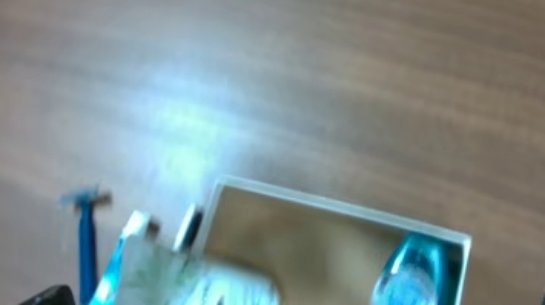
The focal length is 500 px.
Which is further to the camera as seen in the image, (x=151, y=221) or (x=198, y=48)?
(x=198, y=48)

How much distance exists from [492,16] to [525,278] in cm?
23.7

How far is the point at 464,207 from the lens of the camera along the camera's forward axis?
1.345 feet

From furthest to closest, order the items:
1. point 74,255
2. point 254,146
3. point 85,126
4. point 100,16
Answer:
point 100,16 → point 85,126 → point 74,255 → point 254,146

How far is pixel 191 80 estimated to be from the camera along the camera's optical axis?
0.532m

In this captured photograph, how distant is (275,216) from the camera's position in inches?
18.15

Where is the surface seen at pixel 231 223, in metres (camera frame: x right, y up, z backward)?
(-0.037, -0.065, -0.474)

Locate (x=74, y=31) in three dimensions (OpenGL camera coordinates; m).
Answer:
(-0.232, 0.143, -0.604)

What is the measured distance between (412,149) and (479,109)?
0.229ft

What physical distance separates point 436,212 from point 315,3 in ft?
0.803

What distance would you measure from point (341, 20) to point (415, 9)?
0.074 metres

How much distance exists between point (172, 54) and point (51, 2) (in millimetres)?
198

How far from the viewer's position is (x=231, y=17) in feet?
1.763

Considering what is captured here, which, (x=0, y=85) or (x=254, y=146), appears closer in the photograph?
(x=254, y=146)

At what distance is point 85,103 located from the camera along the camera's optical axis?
22.39 inches

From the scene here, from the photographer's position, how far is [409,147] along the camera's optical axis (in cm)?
43.8

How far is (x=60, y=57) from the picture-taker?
0.599 metres

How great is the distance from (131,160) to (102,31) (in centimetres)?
16.9

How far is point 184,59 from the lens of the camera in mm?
542

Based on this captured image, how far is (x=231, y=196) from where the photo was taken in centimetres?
48.1

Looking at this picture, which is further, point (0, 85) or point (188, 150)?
point (0, 85)

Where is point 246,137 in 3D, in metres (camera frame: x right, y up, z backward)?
(-0.024, 0.015, -0.494)

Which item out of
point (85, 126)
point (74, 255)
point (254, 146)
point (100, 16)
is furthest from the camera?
point (100, 16)
